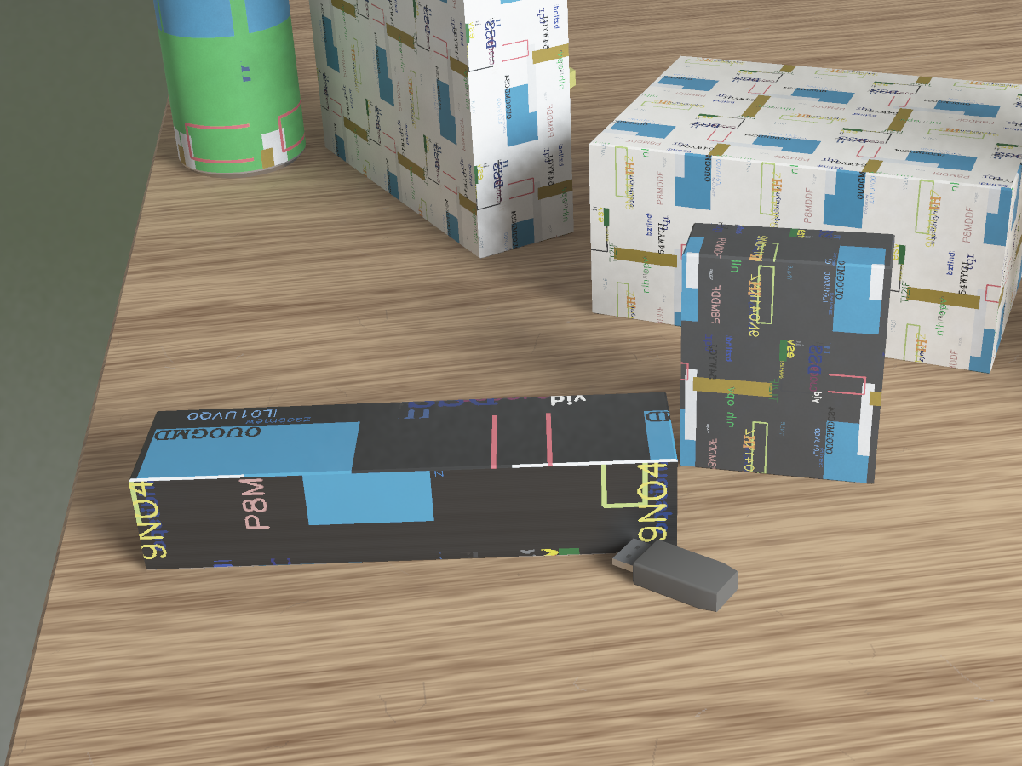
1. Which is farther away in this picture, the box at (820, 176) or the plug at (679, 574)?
the box
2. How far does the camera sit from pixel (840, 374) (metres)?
0.552 meters
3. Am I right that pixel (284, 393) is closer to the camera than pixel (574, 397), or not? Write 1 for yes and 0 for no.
0
